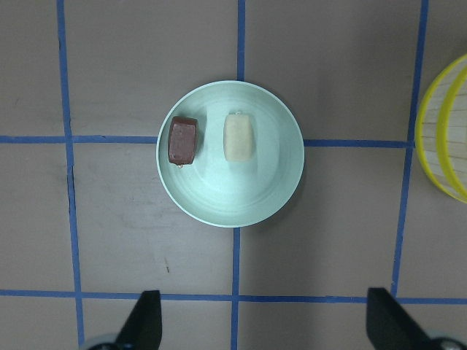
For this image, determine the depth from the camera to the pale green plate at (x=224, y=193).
The camera is 48.5 cm from the pale green plate at (x=224, y=193).
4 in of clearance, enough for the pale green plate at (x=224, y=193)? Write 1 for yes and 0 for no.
0
